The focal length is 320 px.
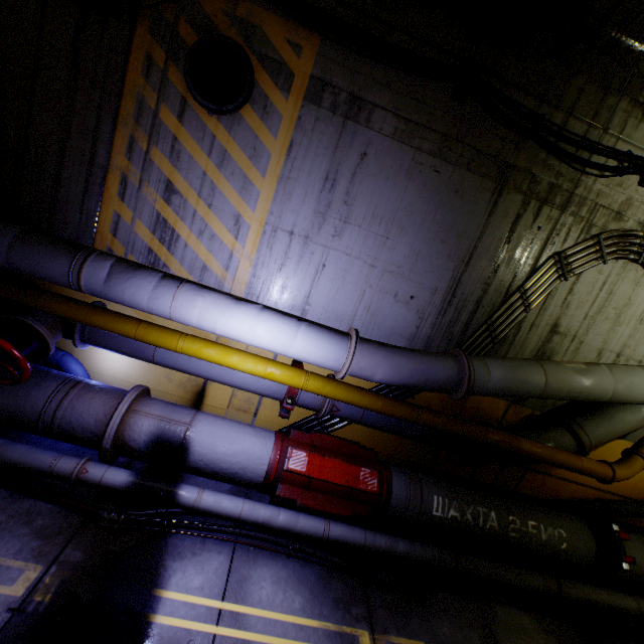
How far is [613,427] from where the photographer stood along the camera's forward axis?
4711 millimetres

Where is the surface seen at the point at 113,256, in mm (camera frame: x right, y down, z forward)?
(-2244, -708, 3461)

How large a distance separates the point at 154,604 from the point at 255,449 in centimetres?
161

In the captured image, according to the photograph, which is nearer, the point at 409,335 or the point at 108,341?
the point at 108,341

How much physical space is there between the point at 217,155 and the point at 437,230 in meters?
3.14

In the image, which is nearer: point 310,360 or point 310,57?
point 310,360

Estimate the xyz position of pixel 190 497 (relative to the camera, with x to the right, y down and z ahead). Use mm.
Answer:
(-1438, 1924, 3527)

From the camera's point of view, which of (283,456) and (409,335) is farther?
(409,335)

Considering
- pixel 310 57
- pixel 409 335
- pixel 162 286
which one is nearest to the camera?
pixel 162 286

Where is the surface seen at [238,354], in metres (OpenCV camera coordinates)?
(-0.98, 0.38, 3.79)

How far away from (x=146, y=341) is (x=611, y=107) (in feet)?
21.8

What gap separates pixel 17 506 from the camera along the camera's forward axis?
3.10 meters

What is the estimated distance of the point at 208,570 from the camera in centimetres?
316

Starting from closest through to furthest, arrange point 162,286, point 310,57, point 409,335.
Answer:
point 162,286 < point 310,57 < point 409,335

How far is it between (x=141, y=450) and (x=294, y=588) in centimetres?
224

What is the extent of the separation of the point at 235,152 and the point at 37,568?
4.70 m

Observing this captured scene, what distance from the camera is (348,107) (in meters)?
4.12

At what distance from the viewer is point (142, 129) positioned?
13.3 feet

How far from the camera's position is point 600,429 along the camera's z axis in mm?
4734

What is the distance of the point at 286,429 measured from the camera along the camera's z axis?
5.16m

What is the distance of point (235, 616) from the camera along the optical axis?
9.45ft

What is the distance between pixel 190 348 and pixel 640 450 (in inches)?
257

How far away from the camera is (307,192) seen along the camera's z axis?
4352 millimetres
